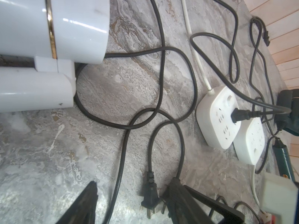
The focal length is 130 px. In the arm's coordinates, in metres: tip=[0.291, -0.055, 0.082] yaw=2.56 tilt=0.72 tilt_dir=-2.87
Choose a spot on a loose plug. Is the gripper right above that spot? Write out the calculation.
Loose plug: pixel (150, 201)
Going straight down, the gripper lands at: (106, 161)
Error right in the picture ≈ 0.051 m
Error up in the picture ≈ -0.050 m
Picture right, in the arm's axes = (cos(yaw), sin(yaw)) = (cos(2.56), sin(2.56)) = (-0.836, 0.549)
Picture up, in the arm's axes = (-sin(yaw), cos(yaw)) = (-0.549, -0.836)
Move = error right * picture right + error up * picture up = 0.051 * (-0.836, 0.549) + (-0.050) * (-0.549, -0.836) = (-0.015, 0.070) m
Goal = tip + move = (0.291, -0.055) + (-0.015, 0.070) = (0.276, 0.015) m
Length of the move = sqrt((-0.015)^2 + 0.070^2) = 0.072 m
Lined up (within 0.02 m)? 0.072 >= 0.02, so no
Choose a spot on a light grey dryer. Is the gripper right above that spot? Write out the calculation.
Light grey dryer: pixel (6, 29)
Going straight down, the gripper lands at: (106, 161)
Error right in the picture ≈ -0.077 m
Error up in the picture ≈ 0.097 m
Picture right, in the arm's axes = (cos(yaw), sin(yaw)) = (cos(2.56), sin(2.56)) = (-0.836, 0.549)
Picture up, in the arm's axes = (-sin(yaw), cos(yaw)) = (-0.549, -0.836)
Move = error right * picture right + error up * picture up = -0.077 * (-0.836, 0.549) + 0.097 * (-0.549, -0.836) = (0.011, -0.123) m
Goal = tip + move = (0.291, -0.055) + (0.011, -0.123) = (0.302, -0.178) m
Length of the move = sqrt(0.011^2 + (-0.123)^2) = 0.123 m
Lined up (within 0.02 m)? 0.123 >= 0.02, so no
